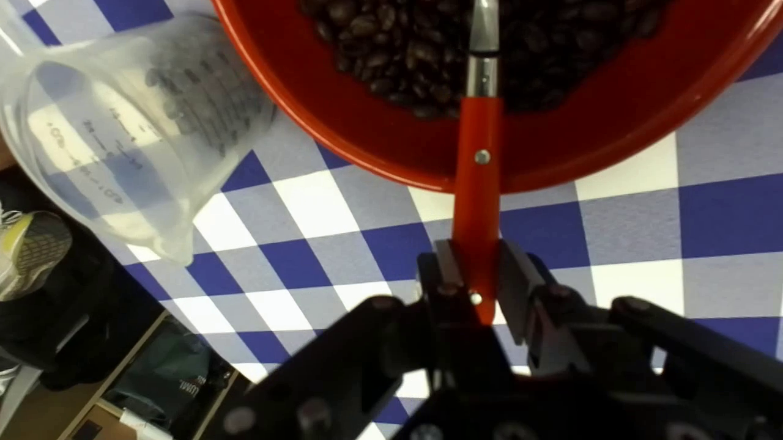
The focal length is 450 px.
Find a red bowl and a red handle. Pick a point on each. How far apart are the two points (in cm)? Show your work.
Red bowl: at (645, 92), depth ≈ 14.5 cm
Red handle: at (477, 188), depth ≈ 15.3 cm
Gap across the image ≈ 6.1 cm
Depth gap = 15.3 - 14.5 = 0.8 cm
Distance = √(gap across the image² + depth gap²) = √(6.1² + 0.8²) = 6.2 cm
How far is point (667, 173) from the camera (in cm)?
19.7
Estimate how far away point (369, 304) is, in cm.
12.1
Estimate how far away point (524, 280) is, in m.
0.136
